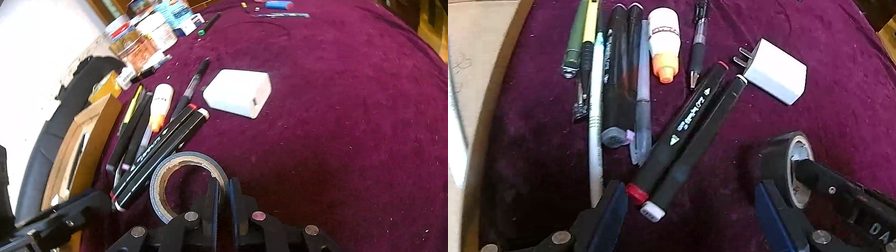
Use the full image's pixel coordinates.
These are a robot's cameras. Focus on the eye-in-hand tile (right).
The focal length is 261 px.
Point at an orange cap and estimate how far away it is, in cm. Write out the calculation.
Pixel: (665, 66)
Opposite edges: (665, 52), (665, 83)
Size in pixels = 83 - 52 = 31 px
Physical size: about 2.5 cm
Depth = focal length * physical size / size in pixels = 261 * 2.5 / 31 = 21.0 cm
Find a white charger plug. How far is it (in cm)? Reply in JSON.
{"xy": [774, 72], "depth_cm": 22.7}
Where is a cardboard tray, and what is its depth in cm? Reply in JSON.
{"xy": [493, 8], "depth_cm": 17.9}
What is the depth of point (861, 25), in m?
0.489
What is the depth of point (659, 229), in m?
0.147
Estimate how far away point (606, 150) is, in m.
0.164
